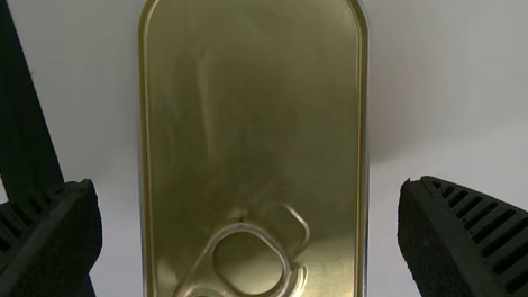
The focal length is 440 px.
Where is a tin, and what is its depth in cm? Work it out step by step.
Pixel: (254, 96)
Endpoints: (140, 163), (365, 163)
Apparent size = 365 - 140 = 225 px
True size ~ 5.6 cm
Depth = focal length * true size / apparent size = 440 * 5.6 / 225 = 11.0 cm
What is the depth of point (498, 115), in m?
0.16
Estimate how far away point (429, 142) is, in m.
0.16
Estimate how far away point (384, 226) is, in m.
0.16
